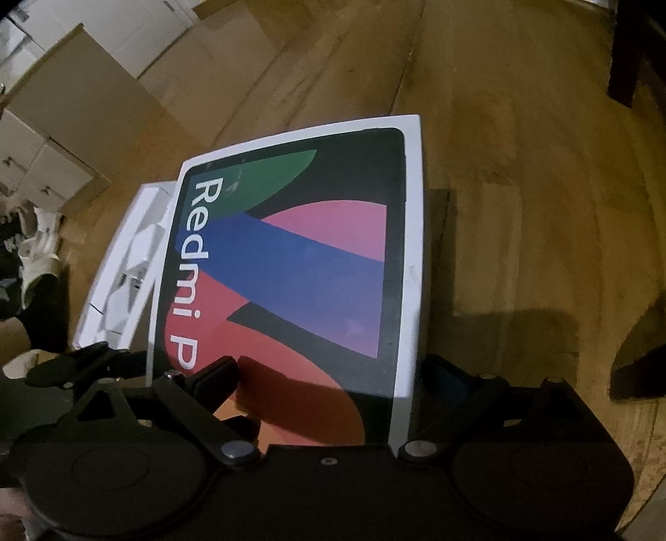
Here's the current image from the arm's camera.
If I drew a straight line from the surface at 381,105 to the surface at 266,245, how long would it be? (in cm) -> About 25.2 centimetres
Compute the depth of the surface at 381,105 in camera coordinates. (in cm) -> About 29.3 centimetres
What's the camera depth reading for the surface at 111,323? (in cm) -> About 30.1 centimetres
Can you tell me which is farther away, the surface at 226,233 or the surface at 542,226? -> The surface at 542,226
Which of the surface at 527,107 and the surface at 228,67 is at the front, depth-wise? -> The surface at 527,107
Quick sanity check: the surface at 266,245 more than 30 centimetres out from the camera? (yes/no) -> No
